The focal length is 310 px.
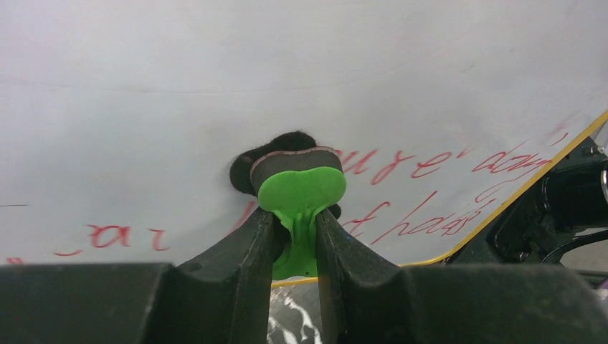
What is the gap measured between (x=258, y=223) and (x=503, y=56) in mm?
114

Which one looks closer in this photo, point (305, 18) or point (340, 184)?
point (305, 18)

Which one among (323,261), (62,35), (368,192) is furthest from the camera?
(368,192)

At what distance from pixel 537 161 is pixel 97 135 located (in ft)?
0.73

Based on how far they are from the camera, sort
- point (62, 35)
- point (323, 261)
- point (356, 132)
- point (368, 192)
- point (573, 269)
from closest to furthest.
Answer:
point (62, 35), point (323, 261), point (356, 132), point (368, 192), point (573, 269)

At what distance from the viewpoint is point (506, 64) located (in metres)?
0.12

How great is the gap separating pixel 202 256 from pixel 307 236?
5.6 cm

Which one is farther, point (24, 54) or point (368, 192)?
point (368, 192)

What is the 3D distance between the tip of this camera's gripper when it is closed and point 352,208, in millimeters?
36

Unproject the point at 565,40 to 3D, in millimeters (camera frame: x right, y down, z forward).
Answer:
(105, -53, 120)

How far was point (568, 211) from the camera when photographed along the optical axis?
0.29m

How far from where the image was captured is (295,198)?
12.1cm

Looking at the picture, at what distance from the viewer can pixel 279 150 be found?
124 mm

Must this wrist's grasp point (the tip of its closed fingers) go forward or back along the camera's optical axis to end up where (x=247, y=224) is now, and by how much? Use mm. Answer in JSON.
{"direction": "back", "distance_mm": 35}

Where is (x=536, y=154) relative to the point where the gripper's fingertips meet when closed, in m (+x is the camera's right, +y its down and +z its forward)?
(0.139, -0.029, 0.026)

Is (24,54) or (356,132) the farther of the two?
(356,132)

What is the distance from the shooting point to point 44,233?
12.5cm

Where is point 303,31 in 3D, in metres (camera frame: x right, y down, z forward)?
(0.002, -0.043, 0.093)

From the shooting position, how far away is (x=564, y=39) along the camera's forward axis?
4.72 inches

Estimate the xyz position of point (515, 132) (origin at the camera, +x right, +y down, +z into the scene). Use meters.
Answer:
(0.110, -0.021, 0.155)

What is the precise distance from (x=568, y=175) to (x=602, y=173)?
0.090 feet

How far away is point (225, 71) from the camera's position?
98 mm

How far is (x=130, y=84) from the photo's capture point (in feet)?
0.31

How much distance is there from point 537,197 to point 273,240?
0.31 meters

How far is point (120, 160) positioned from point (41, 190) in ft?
0.10

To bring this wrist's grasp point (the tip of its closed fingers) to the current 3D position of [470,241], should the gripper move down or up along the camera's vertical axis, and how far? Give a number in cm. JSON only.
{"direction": "down", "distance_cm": 4.6}

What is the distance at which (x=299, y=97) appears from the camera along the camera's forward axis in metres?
0.11
